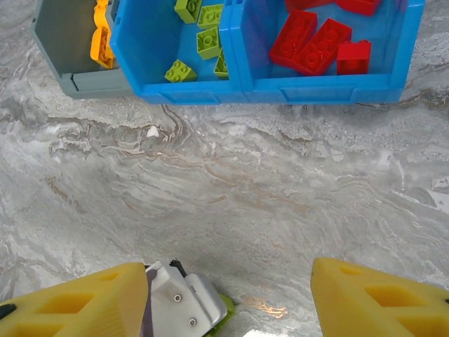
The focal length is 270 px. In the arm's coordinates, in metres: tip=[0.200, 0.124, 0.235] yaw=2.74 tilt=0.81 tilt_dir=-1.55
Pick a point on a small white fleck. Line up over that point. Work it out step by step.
Small white fleck: at (152, 130)
Going straight down, the gripper lands at: (309, 254)
Gap right in the image ~ -0.207 m
Gap up in the image ~ 0.176 m
Image right, in the arm's axes = (cos(yaw), sin(yaw)) = (cos(2.74), sin(2.74)) = (-0.920, 0.391)
Image up, in the arm's axes = (-sin(yaw), cos(yaw)) = (-0.391, -0.920)
Move = gap right * image right + gap up * image up = -0.207 * (-0.920, 0.391) + 0.176 * (-0.391, -0.920) = (0.122, -0.243) m
New position = tip + move = (0.200, 0.124) + (0.122, -0.243) = (0.322, -0.119) m
Length of the move = sqrt(0.122**2 + (-0.243)**2) = 0.272 m
Already lined up (within 0.02 m)? 0.272 >= 0.02, so no
